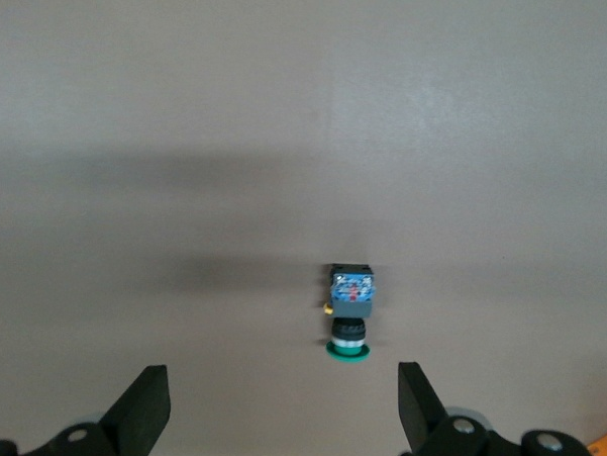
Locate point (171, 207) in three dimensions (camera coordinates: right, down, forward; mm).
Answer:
(-111, -17, 328)

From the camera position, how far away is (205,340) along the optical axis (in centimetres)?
35.5

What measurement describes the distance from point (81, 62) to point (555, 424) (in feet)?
1.725

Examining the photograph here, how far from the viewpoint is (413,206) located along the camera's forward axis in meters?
0.323

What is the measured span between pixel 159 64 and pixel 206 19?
50mm

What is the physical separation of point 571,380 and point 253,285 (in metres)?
0.308

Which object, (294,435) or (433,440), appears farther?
(294,435)

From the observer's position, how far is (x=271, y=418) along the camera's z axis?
0.372 metres

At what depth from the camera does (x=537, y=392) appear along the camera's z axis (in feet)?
1.182

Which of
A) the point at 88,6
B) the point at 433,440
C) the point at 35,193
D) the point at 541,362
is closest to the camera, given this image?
the point at 433,440

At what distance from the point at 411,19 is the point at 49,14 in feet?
0.896

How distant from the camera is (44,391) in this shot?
369mm

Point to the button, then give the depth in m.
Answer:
[348, 320], 0.327 m

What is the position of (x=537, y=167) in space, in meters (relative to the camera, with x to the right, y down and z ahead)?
(0.191, -0.049, 0.313)

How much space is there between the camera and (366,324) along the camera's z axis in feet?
1.144

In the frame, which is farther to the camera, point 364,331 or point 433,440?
point 364,331

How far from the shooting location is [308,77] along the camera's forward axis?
0.302 m

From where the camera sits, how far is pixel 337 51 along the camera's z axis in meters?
0.297
